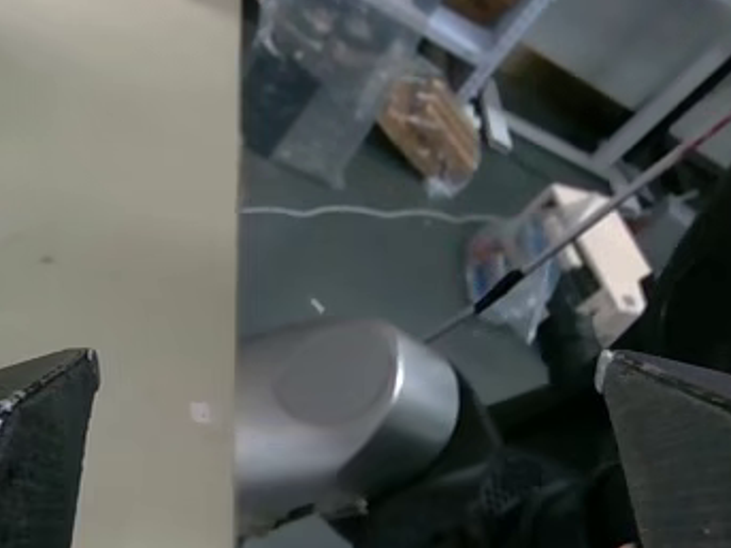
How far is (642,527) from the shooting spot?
3.94 inches

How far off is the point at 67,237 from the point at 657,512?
0.429 feet

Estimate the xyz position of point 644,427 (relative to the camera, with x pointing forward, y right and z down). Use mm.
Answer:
(100, 32, 18)

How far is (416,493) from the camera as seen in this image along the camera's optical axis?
1.233ft

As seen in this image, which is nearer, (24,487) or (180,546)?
(24,487)

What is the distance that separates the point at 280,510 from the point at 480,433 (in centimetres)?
10.5

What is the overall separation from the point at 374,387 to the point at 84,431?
0.30 m

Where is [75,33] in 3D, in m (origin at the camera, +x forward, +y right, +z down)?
(0.224, -0.079, -0.066)

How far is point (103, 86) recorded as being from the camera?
0.22 m

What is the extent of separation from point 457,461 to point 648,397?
302 millimetres

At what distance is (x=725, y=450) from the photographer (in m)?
0.08

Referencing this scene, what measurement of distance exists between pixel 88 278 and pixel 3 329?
1.02 inches

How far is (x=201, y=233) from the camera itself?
0.20 m

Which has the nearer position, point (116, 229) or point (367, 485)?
point (116, 229)

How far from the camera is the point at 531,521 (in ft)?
1.04

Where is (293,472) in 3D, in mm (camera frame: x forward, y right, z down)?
(397, -35, 95)

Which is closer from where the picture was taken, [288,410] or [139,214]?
[139,214]

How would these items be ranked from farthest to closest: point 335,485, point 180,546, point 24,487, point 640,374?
point 335,485 → point 180,546 → point 640,374 → point 24,487

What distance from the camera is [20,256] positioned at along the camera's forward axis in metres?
0.17

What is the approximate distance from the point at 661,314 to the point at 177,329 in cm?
16.1

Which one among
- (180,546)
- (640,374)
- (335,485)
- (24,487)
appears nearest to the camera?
(24,487)

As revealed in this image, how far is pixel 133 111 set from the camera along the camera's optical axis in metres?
0.22

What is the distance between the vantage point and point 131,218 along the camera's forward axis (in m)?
0.19
